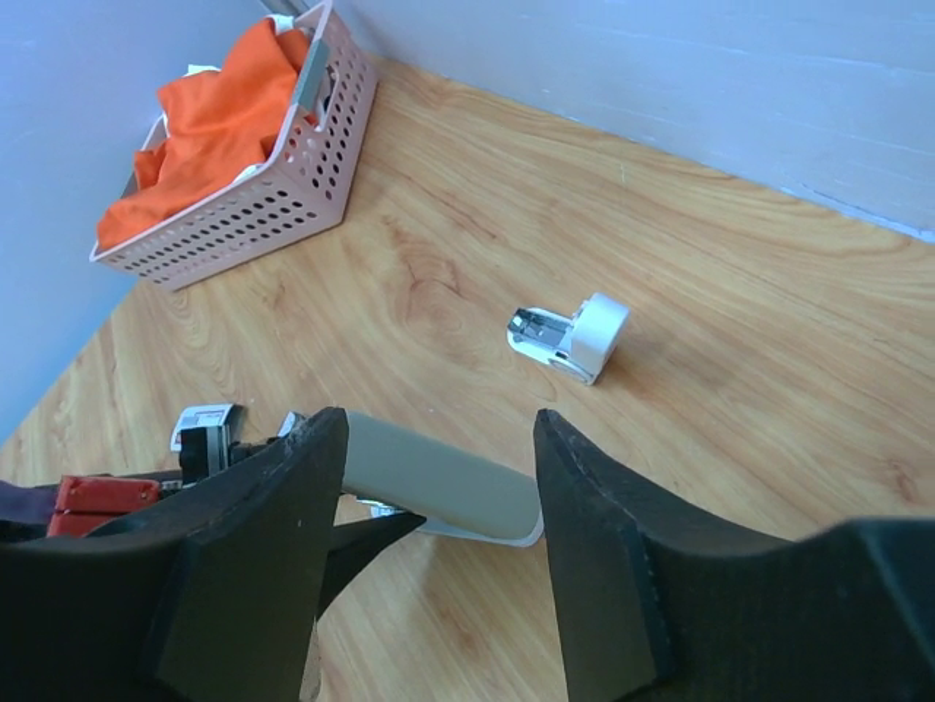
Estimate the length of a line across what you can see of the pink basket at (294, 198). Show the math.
True size ≈ 31.4 cm
Opposite edges: (168, 288), (369, 62)
Size in pixels = √((369 - 168)² + (288 - 62)²) = 302 px
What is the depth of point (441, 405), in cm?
33.7
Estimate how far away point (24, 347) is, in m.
0.697
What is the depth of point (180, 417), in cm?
49.9
